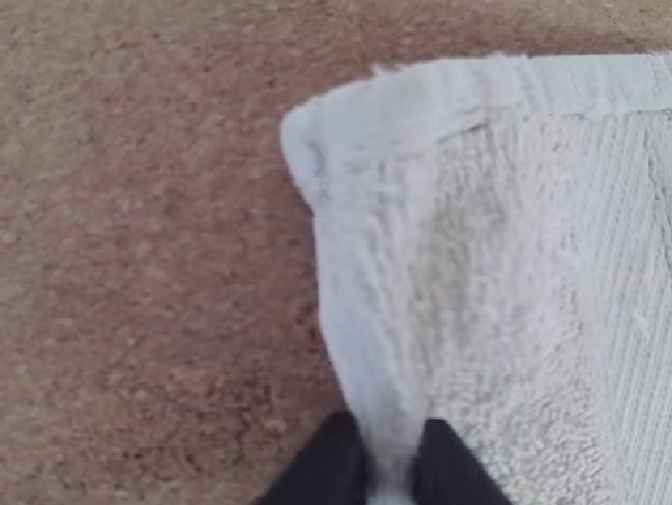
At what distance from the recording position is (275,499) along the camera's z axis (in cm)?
7.5

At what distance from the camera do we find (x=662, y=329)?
120mm

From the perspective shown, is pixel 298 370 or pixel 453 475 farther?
pixel 298 370

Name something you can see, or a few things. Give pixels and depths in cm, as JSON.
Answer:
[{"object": "towel", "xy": [517, 289], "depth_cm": 11.4}]

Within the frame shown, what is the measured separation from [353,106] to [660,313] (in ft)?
0.22

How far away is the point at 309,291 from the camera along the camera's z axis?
0.10 metres

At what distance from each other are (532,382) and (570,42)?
0.06 meters

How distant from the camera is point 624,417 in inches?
4.65

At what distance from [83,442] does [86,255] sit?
27 mm

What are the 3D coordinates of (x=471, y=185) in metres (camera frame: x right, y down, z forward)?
(0.021, -0.011, 0.113)

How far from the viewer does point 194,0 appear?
103 millimetres

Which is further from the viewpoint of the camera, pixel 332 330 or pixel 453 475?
pixel 332 330

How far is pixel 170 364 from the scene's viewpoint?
10.0 cm

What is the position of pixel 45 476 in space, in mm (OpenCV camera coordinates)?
(-45, 33, 96)

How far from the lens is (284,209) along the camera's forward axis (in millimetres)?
104

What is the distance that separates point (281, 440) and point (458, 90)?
0.199 ft

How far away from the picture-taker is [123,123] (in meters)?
0.10

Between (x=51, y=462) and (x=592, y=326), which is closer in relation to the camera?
(x=51, y=462)
